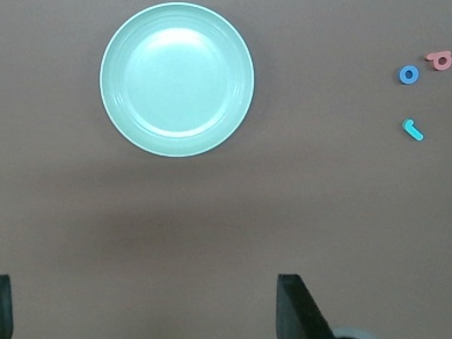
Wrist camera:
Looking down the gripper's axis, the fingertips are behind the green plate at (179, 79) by 440 millimetres.
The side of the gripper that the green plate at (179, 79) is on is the right.
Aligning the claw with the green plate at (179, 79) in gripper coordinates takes 16 millimetres right and 70 millimetres up.
